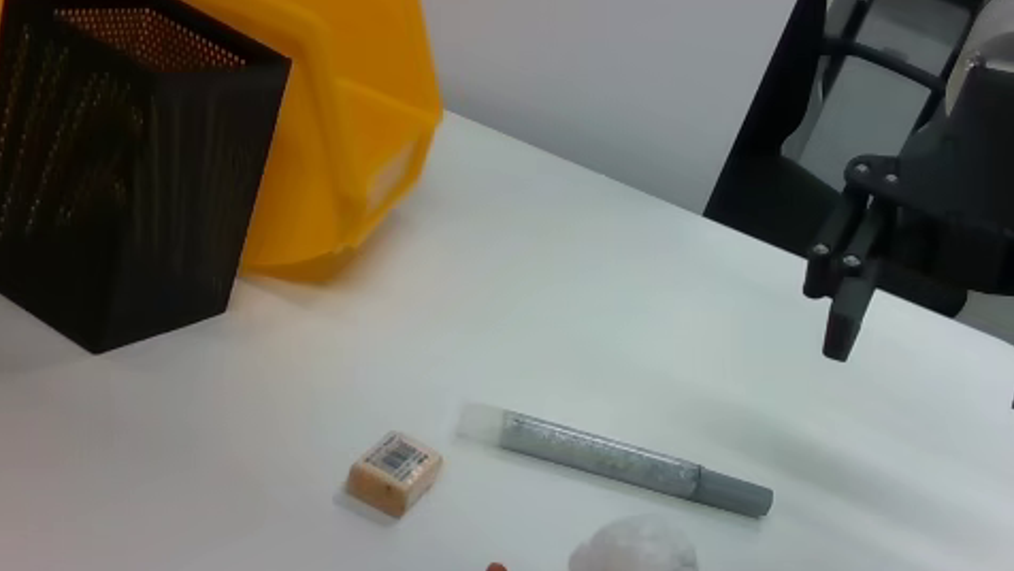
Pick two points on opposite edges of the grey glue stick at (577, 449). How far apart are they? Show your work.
Physical span ≈ 12.8 cm
Opposite edges: (461, 418), (771, 503)
Span in the image = √((771 − 461)² + (503 − 418)²) = 321 px
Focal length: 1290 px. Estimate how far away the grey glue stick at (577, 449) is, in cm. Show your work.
Distance = focal length × physical span ÷ span in the image = 1290 × 12.8 ÷ 321 = 51.4 cm
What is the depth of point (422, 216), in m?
0.69
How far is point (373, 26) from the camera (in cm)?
63.2
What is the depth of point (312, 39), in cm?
50.1
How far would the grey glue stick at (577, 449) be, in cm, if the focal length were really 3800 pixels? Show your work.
Distance = focal length × physical span ÷ span in the image = 3800 × 12.8 ÷ 321 = 151.5 cm
